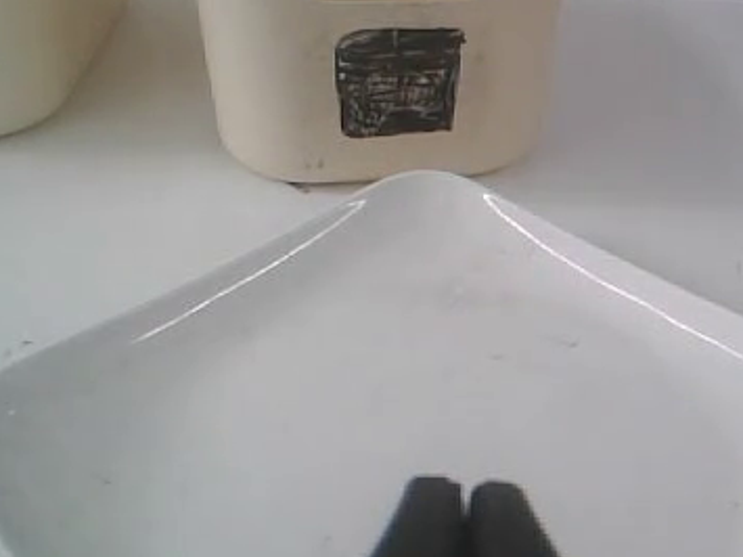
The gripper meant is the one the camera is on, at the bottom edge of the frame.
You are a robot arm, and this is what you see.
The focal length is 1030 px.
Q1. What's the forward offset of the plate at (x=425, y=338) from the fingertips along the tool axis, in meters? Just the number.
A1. 0.273

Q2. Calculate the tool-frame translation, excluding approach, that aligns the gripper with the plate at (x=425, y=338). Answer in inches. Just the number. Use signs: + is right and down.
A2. -0.5, 3.8

